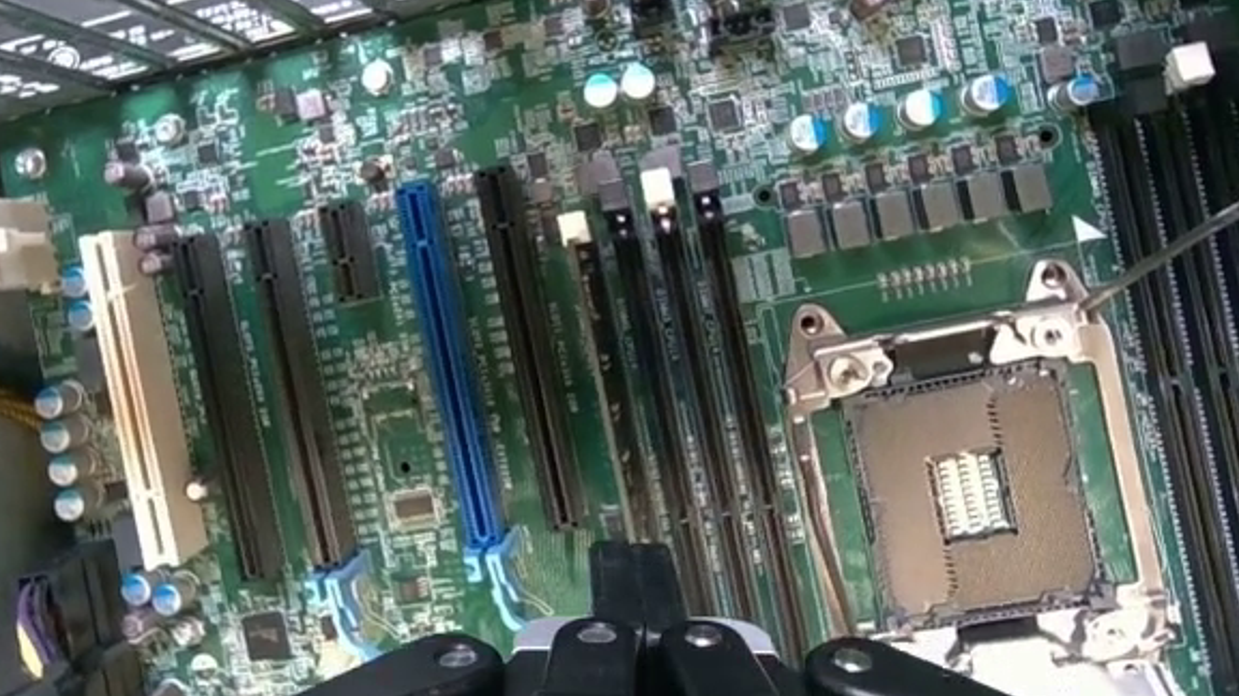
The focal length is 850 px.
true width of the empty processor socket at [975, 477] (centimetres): 4.8
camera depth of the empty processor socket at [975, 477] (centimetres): 20.0
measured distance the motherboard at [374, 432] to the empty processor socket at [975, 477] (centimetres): 14.9
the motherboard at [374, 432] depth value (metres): 0.219
